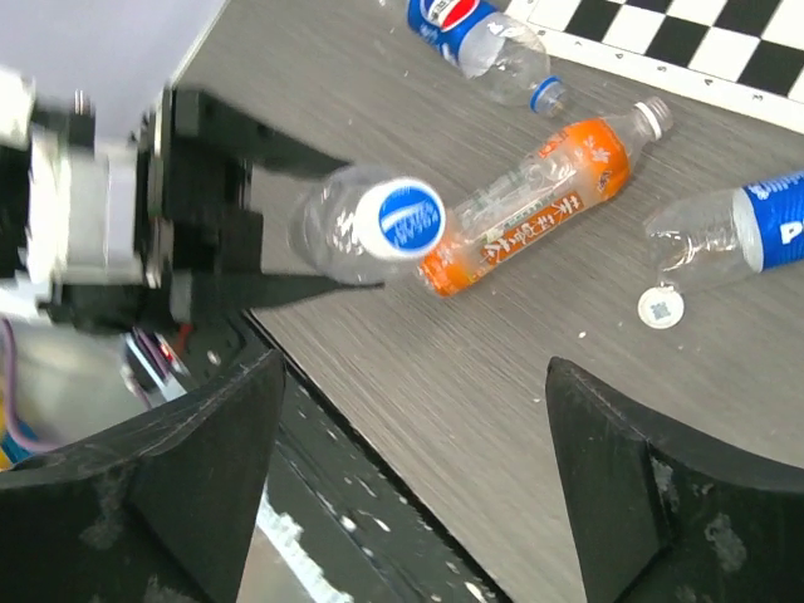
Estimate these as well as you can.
Query: Seen from the camera, would moving rightward make the gripper's sideways miss of the orange-labelled bottle near 573,175 worse?
Result: no
Query: If a flash went off at the camera, which object would its light reach last, the orange-labelled bottle near 573,175 or the white cap near 398,219?
Result: the orange-labelled bottle
Query: If the arm slides the orange-labelled bottle near 573,175 to the right in the image, does that move it away from or toward the white cap near 398,219?
Result: away from
Query: If this were one lens of a stereo pair, which would show the smaller disparity between left and right images: the white cap near 398,219 or the orange-labelled bottle near 573,175?
Result: the orange-labelled bottle
